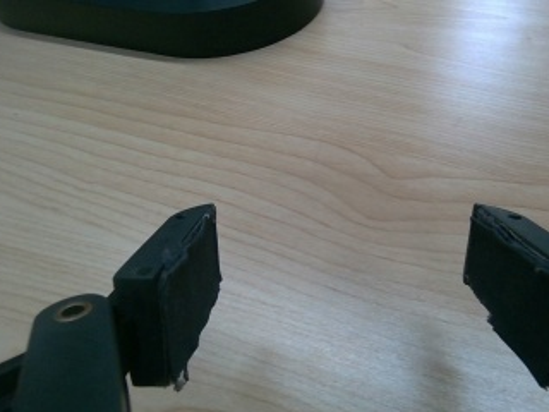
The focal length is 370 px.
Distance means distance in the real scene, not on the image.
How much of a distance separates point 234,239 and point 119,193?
66 mm

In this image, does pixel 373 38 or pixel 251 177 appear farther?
pixel 373 38

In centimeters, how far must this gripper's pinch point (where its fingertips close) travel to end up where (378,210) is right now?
5.1

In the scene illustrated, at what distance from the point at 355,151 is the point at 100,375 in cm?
14.7

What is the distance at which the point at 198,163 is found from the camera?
0.616 feet

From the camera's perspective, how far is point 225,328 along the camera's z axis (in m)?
0.136

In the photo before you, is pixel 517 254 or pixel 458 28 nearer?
pixel 517 254

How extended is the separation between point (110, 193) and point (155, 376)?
0.132 m

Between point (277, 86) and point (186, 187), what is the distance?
8.3 cm

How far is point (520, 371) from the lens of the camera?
0.111 metres

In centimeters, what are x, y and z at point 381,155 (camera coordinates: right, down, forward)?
(5.1, -2.4, 17.3)

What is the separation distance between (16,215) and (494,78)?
253 mm

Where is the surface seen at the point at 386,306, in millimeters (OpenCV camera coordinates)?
(40, 36, 131)

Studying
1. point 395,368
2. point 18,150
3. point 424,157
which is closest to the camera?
point 395,368

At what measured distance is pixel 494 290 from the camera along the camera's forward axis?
0.267 ft

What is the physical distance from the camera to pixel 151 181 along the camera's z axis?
0.186 metres

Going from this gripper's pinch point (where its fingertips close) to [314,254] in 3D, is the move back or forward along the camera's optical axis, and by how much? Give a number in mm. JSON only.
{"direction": "forward", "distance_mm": 37}

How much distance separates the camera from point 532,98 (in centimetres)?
18.0

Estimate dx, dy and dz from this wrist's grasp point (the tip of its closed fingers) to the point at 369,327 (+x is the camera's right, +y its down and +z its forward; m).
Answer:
(0.014, 0.036, 0.016)

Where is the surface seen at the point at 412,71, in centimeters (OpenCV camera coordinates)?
(7.9, -7.8, 20.7)

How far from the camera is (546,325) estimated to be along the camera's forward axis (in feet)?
0.214

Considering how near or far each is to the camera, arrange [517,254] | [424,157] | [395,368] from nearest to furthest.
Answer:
1. [517,254]
2. [395,368]
3. [424,157]

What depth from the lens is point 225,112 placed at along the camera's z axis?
20.9 cm

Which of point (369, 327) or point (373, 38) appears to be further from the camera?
point (373, 38)

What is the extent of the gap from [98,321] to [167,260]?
15 mm

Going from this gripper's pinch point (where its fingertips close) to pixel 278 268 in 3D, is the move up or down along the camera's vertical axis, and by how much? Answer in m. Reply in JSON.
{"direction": "down", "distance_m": 0.018}

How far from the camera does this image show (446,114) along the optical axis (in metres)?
0.183
